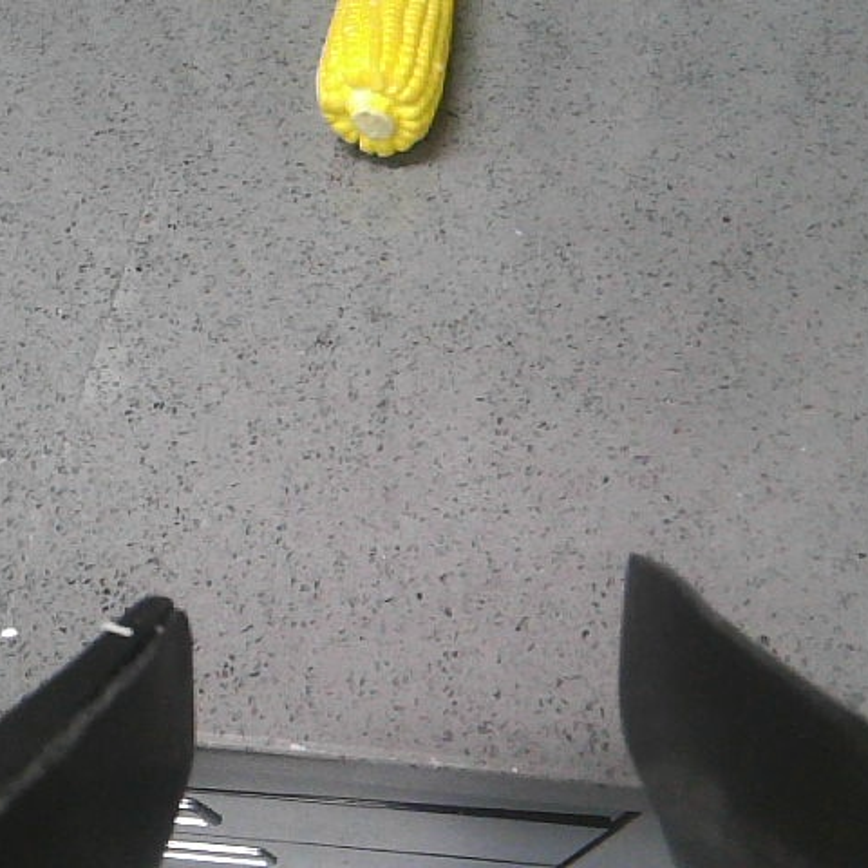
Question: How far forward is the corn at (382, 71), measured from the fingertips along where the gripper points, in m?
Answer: approximately 0.280 meters

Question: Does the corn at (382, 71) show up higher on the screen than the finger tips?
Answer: yes

